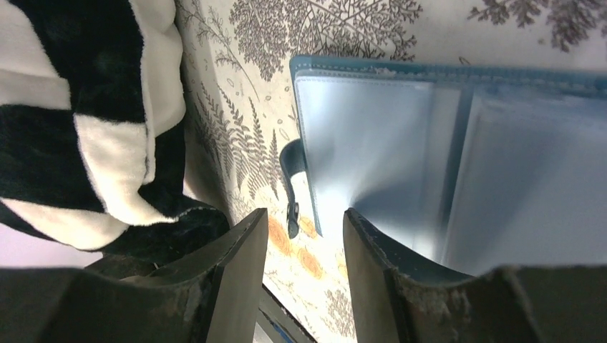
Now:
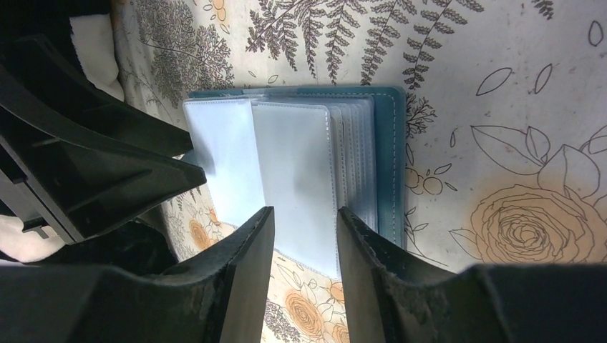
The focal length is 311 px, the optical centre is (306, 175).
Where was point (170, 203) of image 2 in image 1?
[237, 186]
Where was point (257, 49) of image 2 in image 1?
[508, 20]
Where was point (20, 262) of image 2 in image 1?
[73, 246]
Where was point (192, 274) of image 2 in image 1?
on the gripper
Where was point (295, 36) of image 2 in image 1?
out of view
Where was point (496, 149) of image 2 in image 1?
out of view
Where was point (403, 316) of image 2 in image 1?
on the gripper
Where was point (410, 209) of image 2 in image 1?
out of view
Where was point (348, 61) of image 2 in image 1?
out of view
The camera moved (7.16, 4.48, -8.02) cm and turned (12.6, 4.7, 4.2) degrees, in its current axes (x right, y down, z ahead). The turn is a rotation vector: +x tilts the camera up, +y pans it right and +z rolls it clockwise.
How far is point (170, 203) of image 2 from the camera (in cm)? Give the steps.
In image 1: (237, 186)
Lens distortion: small
With the camera's turn undone = (237, 186) rotated by (-12.6, -4.7, -4.2) degrees = (210, 264)
Disparity in y = 264 - 203 = 61 px
Pixels from centre = 264 - 175 = 89 px
Depth = (focal length * move down - pixels from centre * move ahead) / disparity = (311 * 4.48 - 89 * (-8.02)) / 61 = (1393.28 - (-713.78)) / 61 = 2107.06 / 61 = 34.5 cm
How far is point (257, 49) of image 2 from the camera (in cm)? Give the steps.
In image 1: (508, 20)
Lens distortion: small
With the camera's turn undone = (508, 20) rotated by (-12.6, -4.7, -4.2) degrees = (451, 91)
Disparity in x = 451 - 257 = 194 px
Pixels from centre = 451 - 306 = 145 px
Depth = (focal length * move right - pixels from centre * move ahead) / disparity = (311 * 7.16 - 145 * (-8.02)) / 194 = (2226.76 - (-1162.9)) / 194 = 3389.66 / 194 = 17.5 cm
